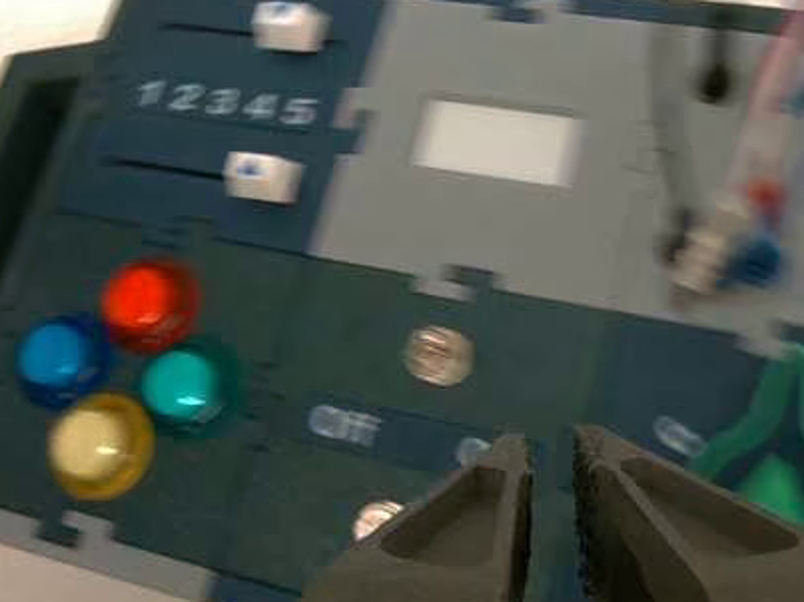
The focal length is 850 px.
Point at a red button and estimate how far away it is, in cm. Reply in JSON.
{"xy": [152, 286], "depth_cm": 27.0}
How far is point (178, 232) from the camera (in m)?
0.284
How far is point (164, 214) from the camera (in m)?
0.287
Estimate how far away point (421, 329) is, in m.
0.259
